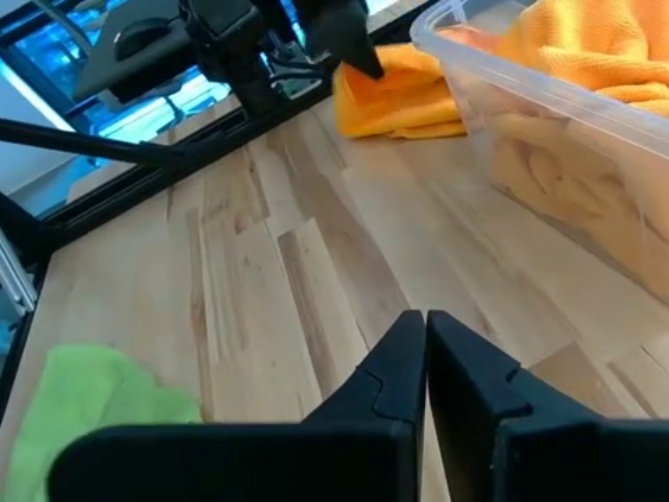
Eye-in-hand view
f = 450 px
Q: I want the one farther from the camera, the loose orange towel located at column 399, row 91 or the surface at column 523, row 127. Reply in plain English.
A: The more distant is the loose orange towel located at column 399, row 91.
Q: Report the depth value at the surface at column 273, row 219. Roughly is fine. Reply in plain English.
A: The depth is 50 centimetres.
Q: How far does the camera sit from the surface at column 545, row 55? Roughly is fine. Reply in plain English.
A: Roughly 25 centimetres from the viewpoint.
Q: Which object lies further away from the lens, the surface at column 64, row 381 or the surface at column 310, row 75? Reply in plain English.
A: The farther one is the surface at column 310, row 75.
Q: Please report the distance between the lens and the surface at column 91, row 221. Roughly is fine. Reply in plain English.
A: Roughly 66 centimetres from the viewpoint.
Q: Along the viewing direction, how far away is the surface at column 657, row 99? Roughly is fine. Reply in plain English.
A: It's roughly 21 centimetres from the lens.
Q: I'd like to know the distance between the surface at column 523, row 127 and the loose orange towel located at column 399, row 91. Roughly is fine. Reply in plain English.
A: The distance is about 23 centimetres.
